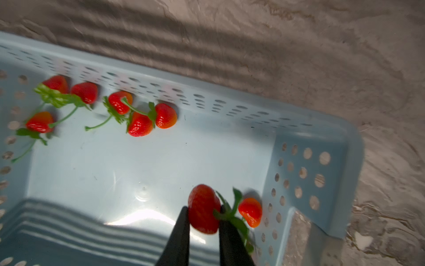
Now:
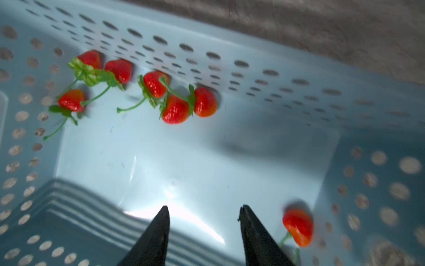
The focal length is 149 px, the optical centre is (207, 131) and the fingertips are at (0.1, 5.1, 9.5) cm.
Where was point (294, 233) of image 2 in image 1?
[246, 217]
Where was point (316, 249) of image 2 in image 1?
[263, 227]
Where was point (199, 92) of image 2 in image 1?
[159, 108]
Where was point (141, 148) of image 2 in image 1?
[111, 161]
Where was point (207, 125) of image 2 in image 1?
[170, 134]
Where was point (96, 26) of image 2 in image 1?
[58, 62]
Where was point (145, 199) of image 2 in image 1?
[120, 207]
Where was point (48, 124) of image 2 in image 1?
[16, 146]
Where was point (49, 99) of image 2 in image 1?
[16, 124]
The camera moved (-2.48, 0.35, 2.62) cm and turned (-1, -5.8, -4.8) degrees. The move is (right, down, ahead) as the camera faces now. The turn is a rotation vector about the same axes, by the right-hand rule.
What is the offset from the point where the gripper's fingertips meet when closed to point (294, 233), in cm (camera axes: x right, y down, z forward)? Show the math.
Same point in image 1: (246, 217)
Lens distortion: small
Corrected for the turn = (246, 217) rotated by (1, 5.8, 4.8) degrees = (255, 220)
Parallax in x = 255 - 294 = -39 px
Pixels from centre = 255 - 207 = 48 px
Depth = (focal length * move right - pixels from centre * move ahead) / parallax = (149 * (-2.48) - 48 * 2.62) / (-39) = (-369.52 - 125.76) / (-39) = -495.28 / (-39) = 12.7 cm
Right of the camera ~ 7.4 cm
Down from the camera ~ 8.1 cm
From the fingertips = (right, down, depth) - fingertips = (7.4, 8.1, 12.7) - (0.1, 5.1, 9.5) = (7.3, 3.0, 3.2) cm
Would the fingertips close on that exact spot? no
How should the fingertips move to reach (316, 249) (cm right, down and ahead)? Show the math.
Same point in image 1: (263, 227)
Lens distortion: small
Corrected for the turn = (263, 227) rotated by (1, 5.8, 4.8) degrees = (272, 232)
Parallax in x = 272 - 316 = -44 px
Pixels from centre = 272 - 207 = 65 px
Depth = (focal length * move right - pixels from centre * move ahead) / parallax = (149 * (-2.48) - 65 * 2.62) / (-44) = (-369.52 - 170.3) / (-44) = -539.82 / (-44) = 12.3 cm
Right of the camera ~ 9.0 cm
Down from the camera ~ 9.1 cm
From the fingertips = (right, down, depth) - fingertips = (9.0, 9.1, 12.3) - (0.1, 5.1, 9.5) = (8.9, 4.0, 2.8) cm
Would the fingertips close on that exact spot? no
